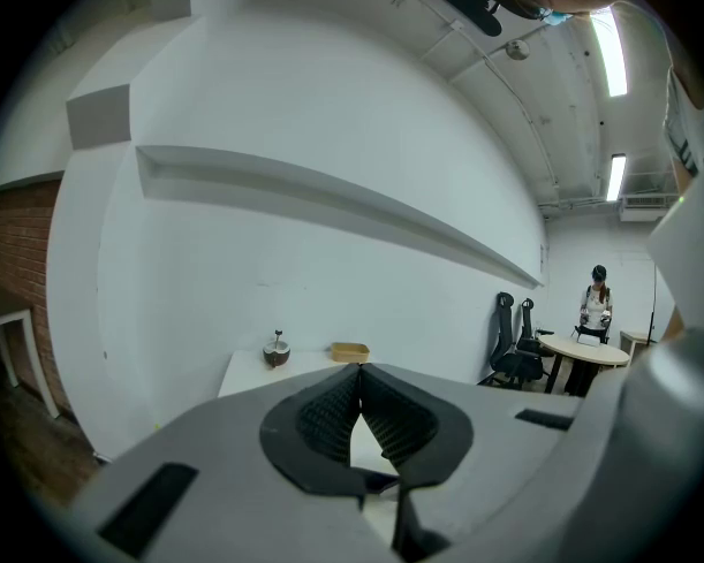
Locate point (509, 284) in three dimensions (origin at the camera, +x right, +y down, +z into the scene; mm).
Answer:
(2012, 52, 1757)

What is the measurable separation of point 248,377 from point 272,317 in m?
0.27

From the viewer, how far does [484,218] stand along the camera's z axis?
1.12 metres

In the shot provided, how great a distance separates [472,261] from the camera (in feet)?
4.25

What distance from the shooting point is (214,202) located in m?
0.56

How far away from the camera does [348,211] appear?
805 millimetres

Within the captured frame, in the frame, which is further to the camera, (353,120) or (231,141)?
(353,120)

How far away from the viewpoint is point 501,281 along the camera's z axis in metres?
1.62

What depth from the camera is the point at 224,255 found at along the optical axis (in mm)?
603

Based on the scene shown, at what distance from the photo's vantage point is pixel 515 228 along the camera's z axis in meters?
1.48

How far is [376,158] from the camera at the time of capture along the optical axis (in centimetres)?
68.5

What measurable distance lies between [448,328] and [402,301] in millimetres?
566

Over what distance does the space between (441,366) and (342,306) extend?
40.99 inches

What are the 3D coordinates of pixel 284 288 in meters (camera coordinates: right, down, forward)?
(-0.289, 0.030, 0.713)

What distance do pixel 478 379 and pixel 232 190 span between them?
9.010 ft

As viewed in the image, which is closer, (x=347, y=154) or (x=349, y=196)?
(x=347, y=154)

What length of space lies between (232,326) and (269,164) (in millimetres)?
656

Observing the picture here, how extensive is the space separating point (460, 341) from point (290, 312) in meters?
1.39

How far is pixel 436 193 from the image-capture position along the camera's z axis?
33.74 inches

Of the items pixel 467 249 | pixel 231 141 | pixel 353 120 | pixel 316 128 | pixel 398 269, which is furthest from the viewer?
pixel 467 249

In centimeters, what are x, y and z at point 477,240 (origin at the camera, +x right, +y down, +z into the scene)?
(90.3, -29.8, 106.8)

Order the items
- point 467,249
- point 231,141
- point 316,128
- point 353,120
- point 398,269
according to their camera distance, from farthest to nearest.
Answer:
point 467,249 → point 398,269 → point 353,120 → point 316,128 → point 231,141
